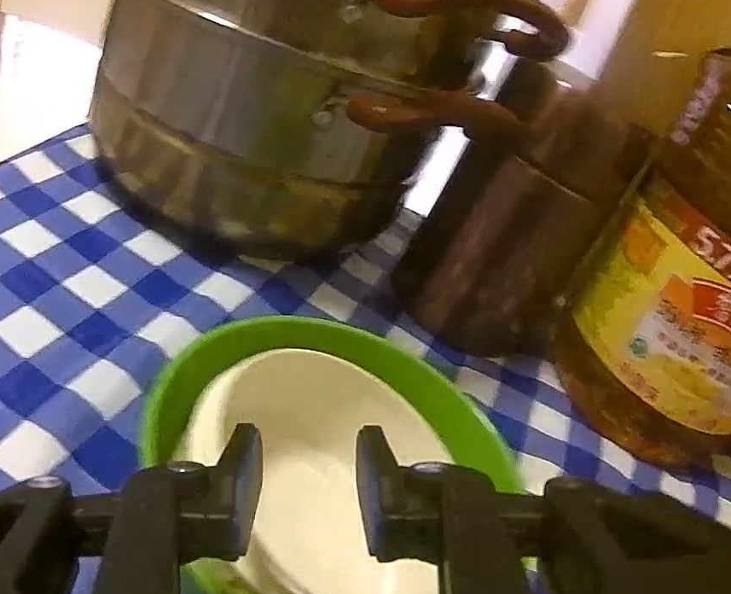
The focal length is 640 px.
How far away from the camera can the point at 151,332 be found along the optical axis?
0.332 meters

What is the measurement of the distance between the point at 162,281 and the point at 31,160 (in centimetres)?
15.0

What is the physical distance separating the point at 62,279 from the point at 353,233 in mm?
202

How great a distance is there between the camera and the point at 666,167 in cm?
37.0

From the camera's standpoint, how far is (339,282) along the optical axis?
17.68 inches

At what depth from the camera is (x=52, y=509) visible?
8.1 centimetres

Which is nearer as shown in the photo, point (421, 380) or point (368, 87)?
point (421, 380)

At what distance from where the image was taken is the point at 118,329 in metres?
0.323

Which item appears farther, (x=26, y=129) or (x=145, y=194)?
(x=26, y=129)

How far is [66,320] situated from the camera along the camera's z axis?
31.2cm

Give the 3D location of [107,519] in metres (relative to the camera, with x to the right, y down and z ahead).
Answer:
(-0.040, 0.035, 0.090)

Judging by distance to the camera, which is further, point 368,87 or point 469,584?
point 368,87

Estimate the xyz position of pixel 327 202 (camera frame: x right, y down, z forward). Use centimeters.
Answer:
(-2.5, -6.1, 41.1)

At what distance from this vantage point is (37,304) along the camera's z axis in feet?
1.022

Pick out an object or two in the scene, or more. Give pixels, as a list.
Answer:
- cream bowl (313, 426)

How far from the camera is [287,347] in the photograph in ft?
0.867

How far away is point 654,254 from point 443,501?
0.325 metres

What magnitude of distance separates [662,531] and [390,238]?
450 millimetres
